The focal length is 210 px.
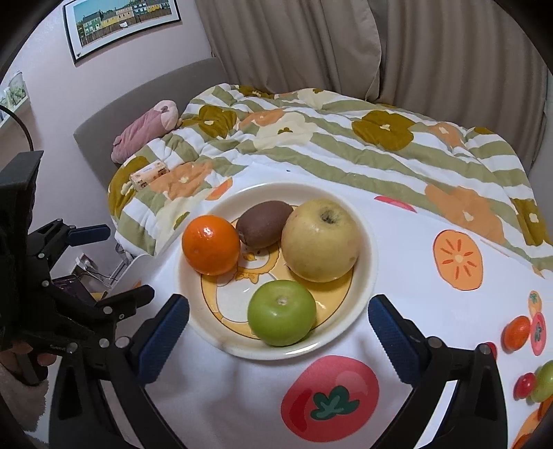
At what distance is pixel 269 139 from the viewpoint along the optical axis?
0.76 meters

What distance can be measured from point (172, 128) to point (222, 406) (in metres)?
1.04

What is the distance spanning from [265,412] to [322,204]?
18.6 cm

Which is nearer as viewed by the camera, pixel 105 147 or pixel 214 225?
pixel 214 225

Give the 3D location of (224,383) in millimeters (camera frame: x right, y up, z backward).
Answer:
(-47, -132, -152)

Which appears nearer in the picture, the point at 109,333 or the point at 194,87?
the point at 109,333

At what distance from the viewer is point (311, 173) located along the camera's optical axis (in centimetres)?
61.4

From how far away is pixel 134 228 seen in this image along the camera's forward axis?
0.62 meters

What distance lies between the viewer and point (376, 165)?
1.901ft

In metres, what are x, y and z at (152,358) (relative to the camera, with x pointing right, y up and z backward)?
(-0.051, -0.050, -0.065)

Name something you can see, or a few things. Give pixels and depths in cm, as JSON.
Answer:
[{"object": "glossy orange", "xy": [211, 245], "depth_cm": 18.6}, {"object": "large pale yellow apple", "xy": [320, 240], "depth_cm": 15.8}, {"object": "worktop", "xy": [408, 249], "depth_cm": 20.2}, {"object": "fuzzy brown oval kiwi", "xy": [266, 224], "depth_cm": 20.9}, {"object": "shiny green apple", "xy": [282, 313], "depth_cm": 13.9}, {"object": "quilted flowered blanket", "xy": [346, 145], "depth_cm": 64.9}]

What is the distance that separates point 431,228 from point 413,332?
20.0cm

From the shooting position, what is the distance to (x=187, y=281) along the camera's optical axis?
0.20 m

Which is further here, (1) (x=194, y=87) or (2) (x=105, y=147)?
(1) (x=194, y=87)

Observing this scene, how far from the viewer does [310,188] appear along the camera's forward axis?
0.784 ft

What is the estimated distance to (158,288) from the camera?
22.5 centimetres

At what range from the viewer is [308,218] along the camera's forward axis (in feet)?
0.54

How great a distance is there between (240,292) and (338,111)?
0.97 metres
